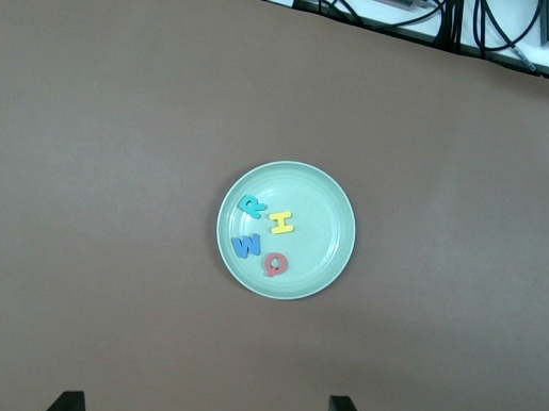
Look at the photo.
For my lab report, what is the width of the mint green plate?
199 mm.
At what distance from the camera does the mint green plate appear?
616 mm.
